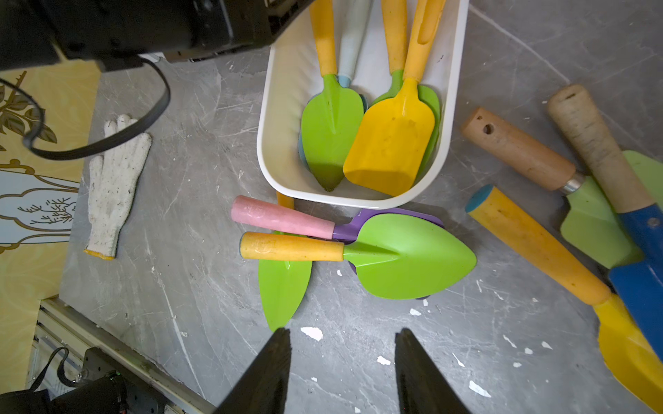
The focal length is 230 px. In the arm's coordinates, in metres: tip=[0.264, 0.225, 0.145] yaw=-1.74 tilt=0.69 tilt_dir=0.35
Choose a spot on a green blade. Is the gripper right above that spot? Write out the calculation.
Green blade: at (406, 255)
Going straight down, the gripper lands at: (390, 285)
Error right in the image ≈ 0.013 m
Error up in the image ≈ 0.025 m
Image right, in the arm's axes = (cos(yaw), sin(yaw)) = (cos(-1.74), sin(-1.74)) = (-0.168, -0.986)
Image up, in the arm's axes = (-sin(yaw), cos(yaw)) = (0.986, -0.168)
Move = error right × image right + error up × image up = 0.013 × (-0.168, -0.986) + 0.025 × (0.986, -0.168) = (0.022, -0.017) m
New position = tip + move = (0.264, 0.225) + (0.022, -0.017) = (0.286, 0.208) m
Length of the move = √(0.022² + (-0.017)²) = 0.028 m
Lined up (within 0.02 m)? 0.028 ≥ 0.02, so no
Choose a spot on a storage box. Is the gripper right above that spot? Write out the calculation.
Storage box: at (293, 84)
Going straight down, the gripper lands at: (390, 285)
Error right in the image ≈ -0.087 m
Error up in the image ≈ 0.185 m
Image right, in the arm's axes = (cos(yaw), sin(yaw)) = (cos(-1.74), sin(-1.74)) = (-0.168, -0.986)
Image up, in the arm's axes = (-sin(yaw), cos(yaw)) = (0.986, -0.168)
Move = error right × image right + error up × image up = -0.087 × (-0.168, -0.986) + 0.185 × (0.986, -0.168) = (0.197, 0.055) m
New position = tip + move = (0.264, 0.225) + (0.197, 0.055) = (0.461, 0.280) m
Length of the move = √(0.197² + 0.055²) = 0.205 m
Lined up (within 0.02 m)? 0.205 ≥ 0.02, so no
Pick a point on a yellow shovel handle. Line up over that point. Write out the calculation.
Yellow shovel handle: at (415, 66)
Going straight down, the gripper lands at: (390, 285)
Error right in the image ≈ 0.029 m
Error up in the image ≈ 0.180 m
Image right, in the arm's axes = (cos(yaw), sin(yaw)) = (cos(-1.74), sin(-1.74)) = (-0.168, -0.986)
Image up, in the arm's axes = (-sin(yaw), cos(yaw)) = (0.986, -0.168)
Move = error right × image right + error up × image up = 0.029 × (-0.168, -0.986) + 0.180 × (0.986, -0.168) = (0.173, -0.059) m
New position = tip + move = (0.264, 0.225) + (0.173, -0.059) = (0.437, 0.166) m
Length of the move = √(0.173² + (-0.059)²) = 0.183 m
Lined up already (within 0.02 m)? 0.183 ≥ 0.02, so no
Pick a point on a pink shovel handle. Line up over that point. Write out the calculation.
Pink shovel handle: at (252, 212)
Going straight down, the gripper lands at: (390, 285)
Error right in the image ≈ -0.124 m
Error up in the image ≈ 0.062 m
Image right, in the arm's axes = (cos(yaw), sin(yaw)) = (cos(-1.74), sin(-1.74)) = (-0.168, -0.986)
Image up, in the arm's axes = (-sin(yaw), cos(yaw)) = (0.986, -0.168)
Move = error right × image right + error up × image up = -0.124 × (-0.168, -0.986) + 0.062 × (0.986, -0.168) = (0.082, 0.112) m
New position = tip + move = (0.264, 0.225) + (0.082, 0.112) = (0.346, 0.337) m
Length of the move = √(0.082² + 0.112²) = 0.139 m
Lined up already (within 0.02 m)? 0.139 ≥ 0.02, so no
